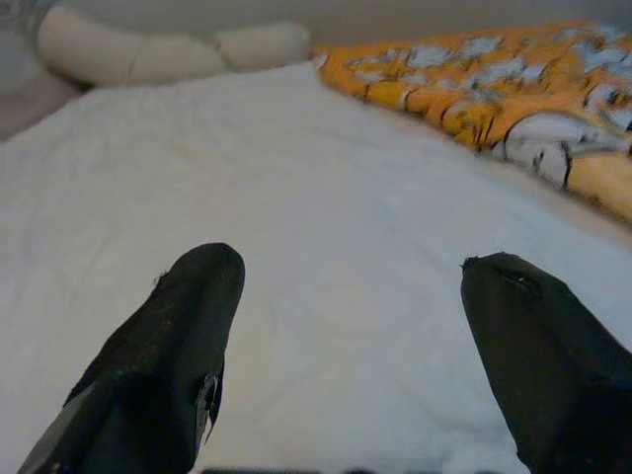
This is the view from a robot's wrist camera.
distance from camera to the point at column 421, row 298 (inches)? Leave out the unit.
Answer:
15.0
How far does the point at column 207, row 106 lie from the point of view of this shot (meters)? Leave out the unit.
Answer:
0.917
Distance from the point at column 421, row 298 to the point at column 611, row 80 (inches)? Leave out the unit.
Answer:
27.2
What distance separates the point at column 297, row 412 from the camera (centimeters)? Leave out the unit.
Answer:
31.1
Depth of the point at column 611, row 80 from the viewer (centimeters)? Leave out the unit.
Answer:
75.5
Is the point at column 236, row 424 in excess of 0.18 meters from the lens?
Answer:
Yes.
